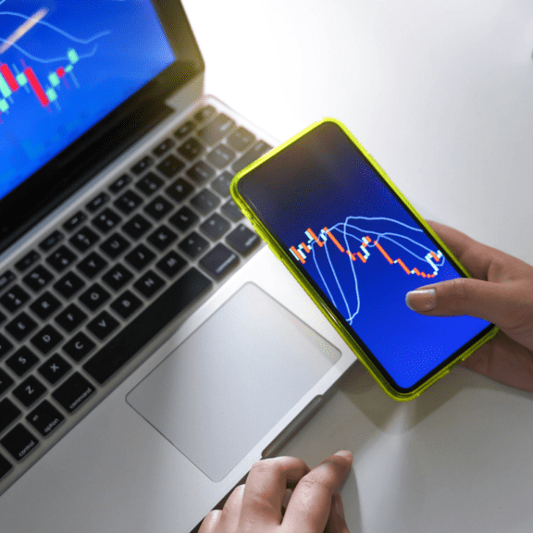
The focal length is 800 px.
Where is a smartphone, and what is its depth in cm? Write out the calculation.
Position in the image: (359, 255)
Edges: (279, 147), (444, 373)
Span in the image = sqrt((444 - 279)^2 + (373 - 147)^2) = 280 px
Physical span ≈ 16.3 cm
Distance = focal length * physical span / span in the image = 800 * 16.3 / 280 = 46.6 cm
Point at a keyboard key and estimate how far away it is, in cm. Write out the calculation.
Position in the image: (147, 326)
Edges: (91, 376), (204, 275)
Span in the image = sqrt((204 - 91)^2 + (376 - 275)^2) = 152 px
Physical span ≈ 8.8 cm
Distance = focal length * physical span / span in the image = 800 * 8.8 / 152 = 46.3 cm
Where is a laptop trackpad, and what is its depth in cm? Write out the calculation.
Position in the image: (233, 380)
Edges: (165, 435), (301, 321)
Span in the image = sqrt((301 - 165)^2 + (435 - 321)^2) = 177 px
Physical span ≈ 10.1 cm
Distance = focal length * physical span / span in the image = 800 * 10.1 / 177 = 45.6 cm
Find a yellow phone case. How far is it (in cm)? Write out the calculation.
Position in the image: (312, 290)
Edges: (266, 154), (433, 382)
Span in the image = sqrt((433 - 266)^2 + (382 - 154)^2) = 283 px
Physical span ≈ 16.0 cm
Distance = focal length * physical span / span in the image = 800 * 16.0 / 283 = 45.2 cm
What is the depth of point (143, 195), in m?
0.503
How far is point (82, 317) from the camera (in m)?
0.464
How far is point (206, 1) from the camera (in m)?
0.638
